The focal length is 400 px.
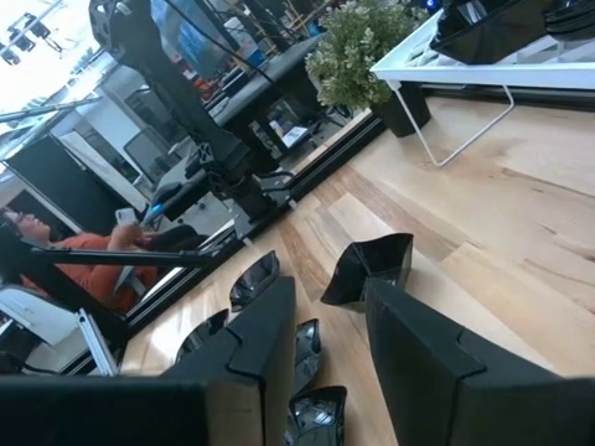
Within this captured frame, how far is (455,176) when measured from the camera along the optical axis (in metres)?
0.485

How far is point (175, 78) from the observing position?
60.8cm

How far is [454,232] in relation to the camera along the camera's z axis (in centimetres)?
41.5

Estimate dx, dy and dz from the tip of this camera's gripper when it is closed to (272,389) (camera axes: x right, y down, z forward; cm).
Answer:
(-1.3, 0.9, -4.2)

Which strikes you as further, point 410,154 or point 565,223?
point 410,154

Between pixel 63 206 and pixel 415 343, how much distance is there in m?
3.990

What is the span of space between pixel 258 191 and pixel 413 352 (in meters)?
0.657

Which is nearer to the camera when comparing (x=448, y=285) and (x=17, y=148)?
(x=448, y=285)

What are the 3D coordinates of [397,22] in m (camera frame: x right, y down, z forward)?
(0.132, -0.265, 0.533)

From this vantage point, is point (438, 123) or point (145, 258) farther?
point (145, 258)

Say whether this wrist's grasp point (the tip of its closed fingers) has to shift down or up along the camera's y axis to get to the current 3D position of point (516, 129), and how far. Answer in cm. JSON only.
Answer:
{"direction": "up", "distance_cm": 13.0}

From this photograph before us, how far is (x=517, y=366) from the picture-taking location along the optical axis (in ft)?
0.201

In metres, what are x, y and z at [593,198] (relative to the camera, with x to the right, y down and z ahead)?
(0.248, -0.020, 0.337)

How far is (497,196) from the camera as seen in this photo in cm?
41.4

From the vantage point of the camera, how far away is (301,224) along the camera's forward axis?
657 mm

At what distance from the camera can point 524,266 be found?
1.082 feet

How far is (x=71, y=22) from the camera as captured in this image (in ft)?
12.347

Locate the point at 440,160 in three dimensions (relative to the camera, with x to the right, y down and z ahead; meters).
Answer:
(0.189, -0.082, 0.533)

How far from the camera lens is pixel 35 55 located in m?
3.682

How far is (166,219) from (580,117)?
1050 mm

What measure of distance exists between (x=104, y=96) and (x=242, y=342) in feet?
14.736

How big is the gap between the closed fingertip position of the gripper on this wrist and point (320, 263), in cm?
42.6

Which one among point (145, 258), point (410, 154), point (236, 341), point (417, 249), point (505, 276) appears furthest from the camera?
point (145, 258)

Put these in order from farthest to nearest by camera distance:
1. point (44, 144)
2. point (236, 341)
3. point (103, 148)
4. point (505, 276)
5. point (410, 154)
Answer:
point (103, 148) → point (44, 144) → point (410, 154) → point (505, 276) → point (236, 341)

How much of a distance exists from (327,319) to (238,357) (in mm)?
388

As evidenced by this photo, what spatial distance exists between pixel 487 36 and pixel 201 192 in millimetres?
979

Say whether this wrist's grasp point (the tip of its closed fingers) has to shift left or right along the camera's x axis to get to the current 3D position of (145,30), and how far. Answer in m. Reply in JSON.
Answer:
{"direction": "left", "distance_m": 0.227}
